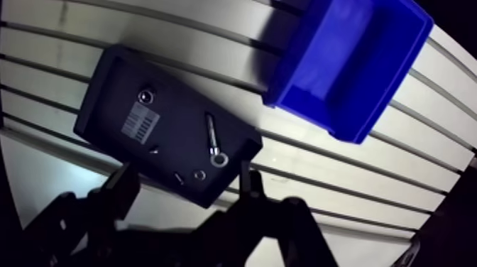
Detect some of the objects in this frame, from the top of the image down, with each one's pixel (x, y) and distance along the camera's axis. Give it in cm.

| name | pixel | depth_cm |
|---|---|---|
| blue plastic bin | [345, 61] | 28.6 |
| small metal screw | [145, 96] | 30.1 |
| black plastic tray | [172, 153] | 34.6 |
| small metal screw | [200, 175] | 36.2 |

